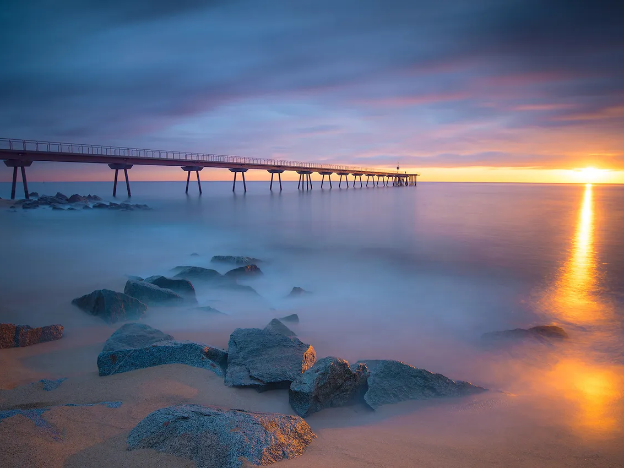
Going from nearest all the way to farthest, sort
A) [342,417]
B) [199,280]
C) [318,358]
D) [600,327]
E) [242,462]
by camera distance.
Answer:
[242,462]
[342,417]
[318,358]
[600,327]
[199,280]

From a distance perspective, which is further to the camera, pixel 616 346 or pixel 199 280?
pixel 199 280

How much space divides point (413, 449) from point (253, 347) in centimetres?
218

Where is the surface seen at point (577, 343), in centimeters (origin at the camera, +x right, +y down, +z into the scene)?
(472, 195, 652)

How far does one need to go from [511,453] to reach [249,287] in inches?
252

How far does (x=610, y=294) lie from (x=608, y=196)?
8127 cm

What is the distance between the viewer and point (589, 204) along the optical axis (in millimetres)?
46648

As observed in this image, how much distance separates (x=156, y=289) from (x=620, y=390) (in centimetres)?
741

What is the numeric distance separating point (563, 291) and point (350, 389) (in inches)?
344

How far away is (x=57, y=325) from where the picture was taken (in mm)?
5266

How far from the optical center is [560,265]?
12959 mm

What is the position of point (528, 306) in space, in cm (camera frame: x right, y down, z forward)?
(517, 174, 875)

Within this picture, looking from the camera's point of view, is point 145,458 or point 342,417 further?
point 342,417

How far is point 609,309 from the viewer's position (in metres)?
8.47

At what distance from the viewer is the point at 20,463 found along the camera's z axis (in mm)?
2362

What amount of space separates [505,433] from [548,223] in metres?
25.4

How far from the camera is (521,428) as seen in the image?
3.76 meters

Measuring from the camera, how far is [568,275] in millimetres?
11676

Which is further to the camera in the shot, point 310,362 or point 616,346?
point 616,346

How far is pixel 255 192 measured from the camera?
68495 millimetres

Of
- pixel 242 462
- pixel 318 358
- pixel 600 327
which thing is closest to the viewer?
pixel 242 462

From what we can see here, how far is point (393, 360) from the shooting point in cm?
433

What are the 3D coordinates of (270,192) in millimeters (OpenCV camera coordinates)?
(-7389, -7411, 66087)
